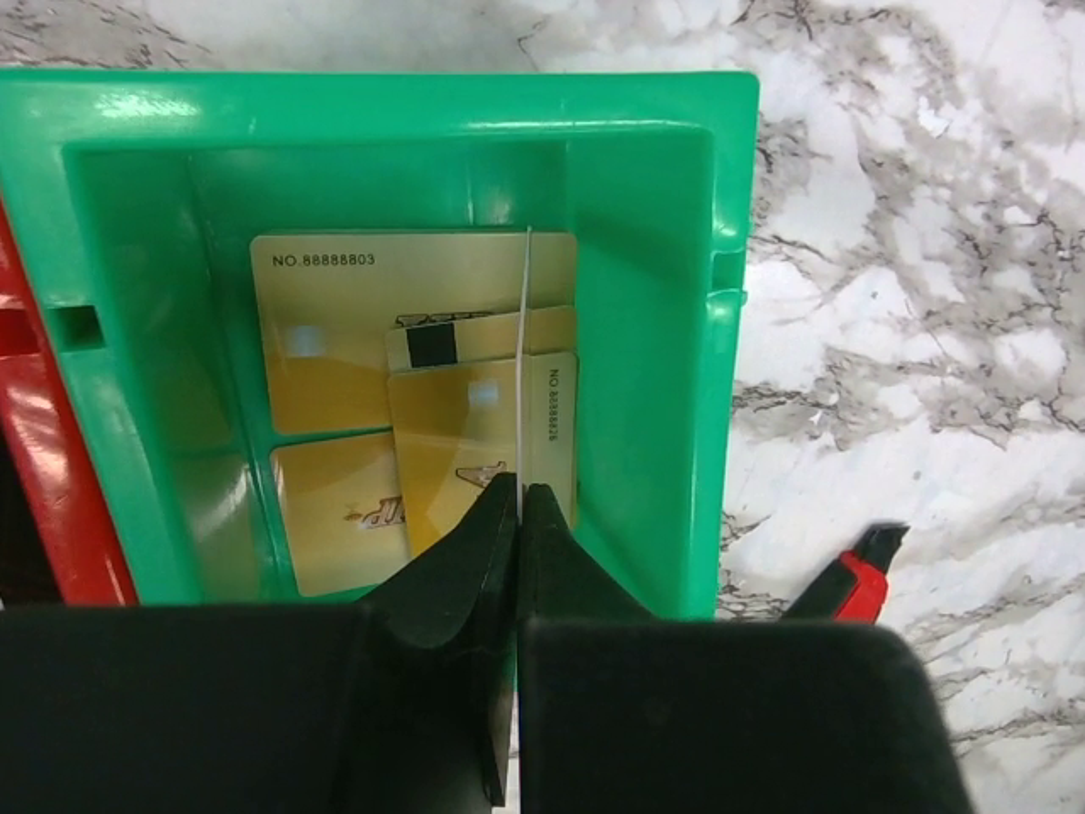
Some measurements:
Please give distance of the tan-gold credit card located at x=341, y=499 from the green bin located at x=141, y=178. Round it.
approx. 11 centimeters
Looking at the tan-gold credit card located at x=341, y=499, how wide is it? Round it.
approx. 4 centimeters
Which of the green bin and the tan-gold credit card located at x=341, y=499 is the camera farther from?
the tan-gold credit card
